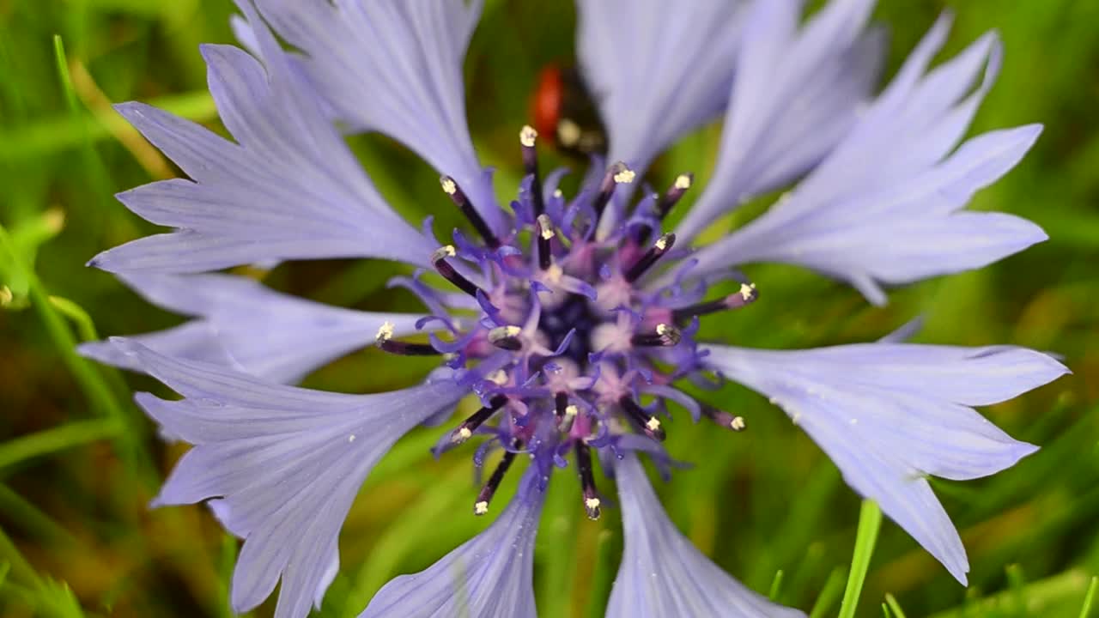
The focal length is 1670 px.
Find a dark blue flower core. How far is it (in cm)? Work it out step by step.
Pixel: (566, 325)
Edge pixels: (533, 131), (585, 511)
Apparent size = sqrt((585 - 533)^2 + (511 - 131)^2) = 384 px
Physical size: about 1.6 cm
Depth = focal length * physical size / apparent size = 1670 * 1.6 / 384 = 7.0 cm
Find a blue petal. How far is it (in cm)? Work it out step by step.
Pixel: (898, 419)
Edge pixels: (707, 363), (1030, 452)
Apparent size = sqrt((1030 - 707)^2 + (452 - 363)^2) = 335 px
Physical size: about 1.4 cm
Depth = focal length * physical size / apparent size = 1670 * 1.4 / 335 = 7.0 cm
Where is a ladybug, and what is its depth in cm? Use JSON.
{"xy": [567, 112], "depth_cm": 8.0}
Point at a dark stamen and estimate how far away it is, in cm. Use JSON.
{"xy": [532, 167], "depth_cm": 7.2}
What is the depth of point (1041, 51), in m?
0.092
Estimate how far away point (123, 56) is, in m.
0.090
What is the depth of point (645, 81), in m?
0.079
